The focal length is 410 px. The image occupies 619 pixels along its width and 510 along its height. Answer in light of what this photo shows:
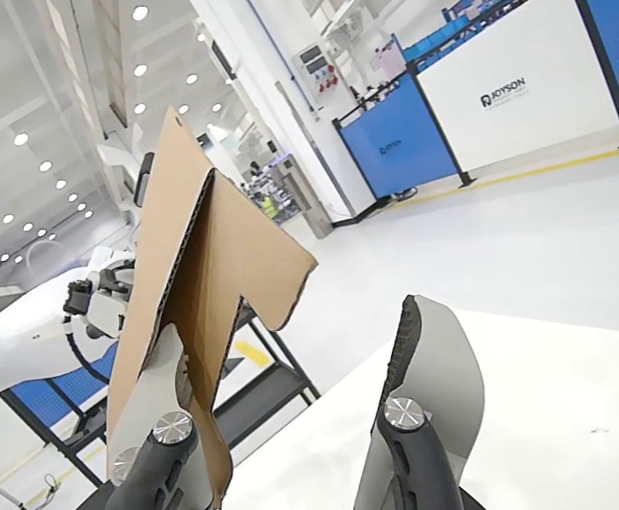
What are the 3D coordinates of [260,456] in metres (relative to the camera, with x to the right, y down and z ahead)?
(-0.088, 0.323, 0.605)

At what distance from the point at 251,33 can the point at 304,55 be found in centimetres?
51.2

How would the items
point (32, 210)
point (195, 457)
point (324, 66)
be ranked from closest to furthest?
point (195, 457) → point (324, 66) → point (32, 210)

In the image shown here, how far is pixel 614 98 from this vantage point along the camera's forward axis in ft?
8.312

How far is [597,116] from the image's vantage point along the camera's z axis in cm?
268.5

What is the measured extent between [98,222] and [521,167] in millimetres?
5014

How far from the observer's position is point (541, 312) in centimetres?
165.7

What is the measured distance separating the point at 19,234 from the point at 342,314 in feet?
16.428

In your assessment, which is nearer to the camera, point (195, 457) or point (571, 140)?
point (195, 457)

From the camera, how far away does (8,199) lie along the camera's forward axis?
18.119ft

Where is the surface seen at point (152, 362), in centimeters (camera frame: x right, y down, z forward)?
(-4.4, 3.0, 10.6)

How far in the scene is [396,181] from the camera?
460.2 cm

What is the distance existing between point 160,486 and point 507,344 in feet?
1.787

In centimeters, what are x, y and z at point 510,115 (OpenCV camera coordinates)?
(145.1, -101.8, 322.0)

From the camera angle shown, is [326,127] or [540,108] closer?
[540,108]

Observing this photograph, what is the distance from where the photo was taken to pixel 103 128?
5862 millimetres

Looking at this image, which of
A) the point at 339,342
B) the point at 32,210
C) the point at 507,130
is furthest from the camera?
the point at 32,210

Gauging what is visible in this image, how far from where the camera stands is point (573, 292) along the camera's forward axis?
1.646 metres

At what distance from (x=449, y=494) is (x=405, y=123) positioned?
4273mm

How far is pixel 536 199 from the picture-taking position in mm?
2638

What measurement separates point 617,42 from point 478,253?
4.594 feet

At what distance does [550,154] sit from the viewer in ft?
10.431

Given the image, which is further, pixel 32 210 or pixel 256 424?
pixel 32 210
